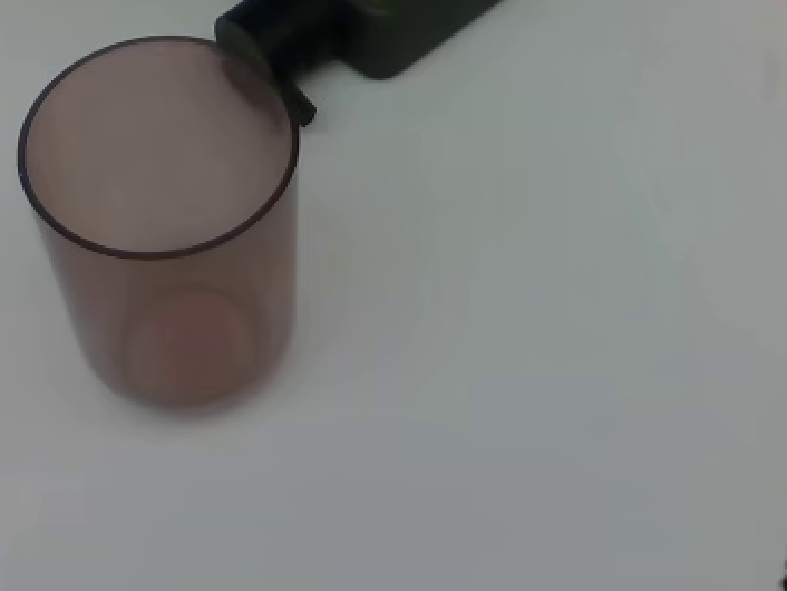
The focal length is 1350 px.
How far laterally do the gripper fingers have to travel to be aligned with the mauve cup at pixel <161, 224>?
left 0.054 m
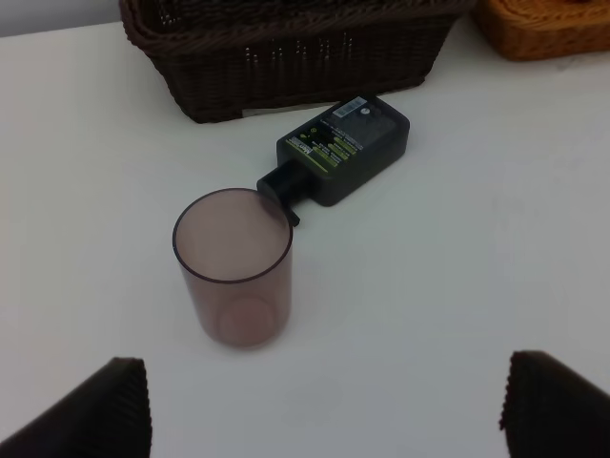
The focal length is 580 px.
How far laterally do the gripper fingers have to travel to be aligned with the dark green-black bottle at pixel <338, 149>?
right 0.021 m
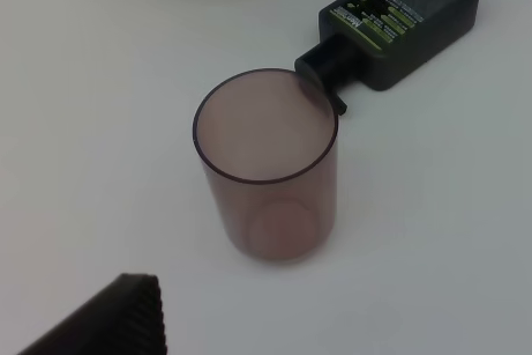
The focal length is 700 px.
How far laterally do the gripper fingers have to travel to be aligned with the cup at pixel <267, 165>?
left 0.054 m
